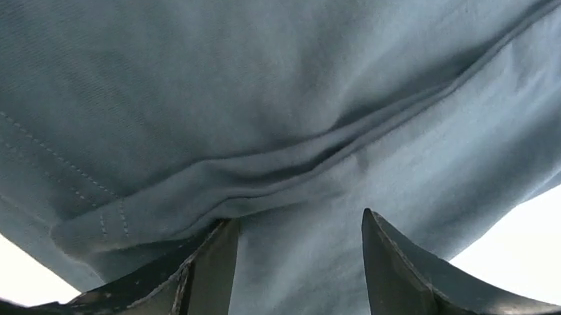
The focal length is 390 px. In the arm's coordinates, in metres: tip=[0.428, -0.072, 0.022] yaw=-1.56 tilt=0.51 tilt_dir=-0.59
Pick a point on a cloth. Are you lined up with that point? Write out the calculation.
Cloth: at (177, 81)
Going straight down, the gripper lands at: (293, 214)
Offset right in the picture ≈ -0.036 m
Offset up in the picture ≈ 0.055 m
Picture right, in the arm's axes = (cos(yaw), sin(yaw)) = (cos(-1.56), sin(-1.56)) = (0.011, -1.000)
Picture up, in the arm's axes = (-sin(yaw), cos(yaw)) = (1.000, 0.011)
Move = offset right × picture right + offset up × picture up = -0.036 × (0.011, -1.000) + 0.055 × (1.000, 0.011) = (0.055, 0.037) m
Target = tip + move = (0.428, -0.072) + (0.055, 0.037) = (0.483, -0.035) m
Length of the move = √(0.055² + 0.037²) = 0.066 m
Lined up (within 0.02 m)? 0.066 ≥ 0.02, so no
